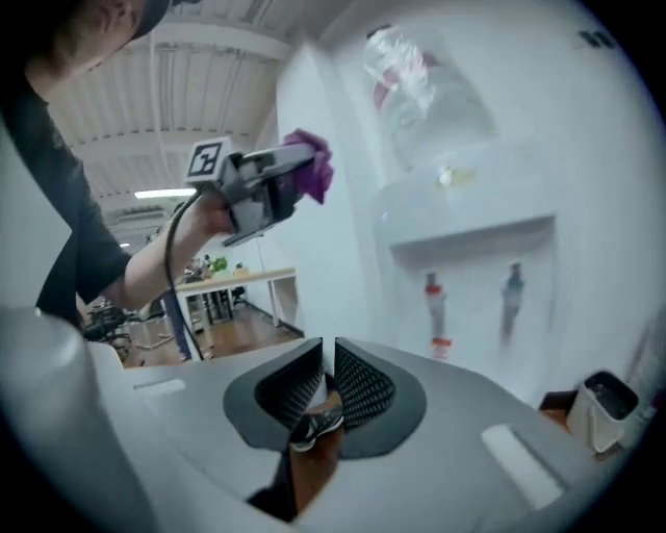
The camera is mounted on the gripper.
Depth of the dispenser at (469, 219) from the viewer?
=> about 15.7 cm
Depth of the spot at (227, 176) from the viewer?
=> about 16.3 cm
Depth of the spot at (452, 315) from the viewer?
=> about 21.1 cm
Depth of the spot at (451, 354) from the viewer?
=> about 21.0 cm
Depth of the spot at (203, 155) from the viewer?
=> about 15.5 cm
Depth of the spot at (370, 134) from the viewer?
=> about 67.5 cm
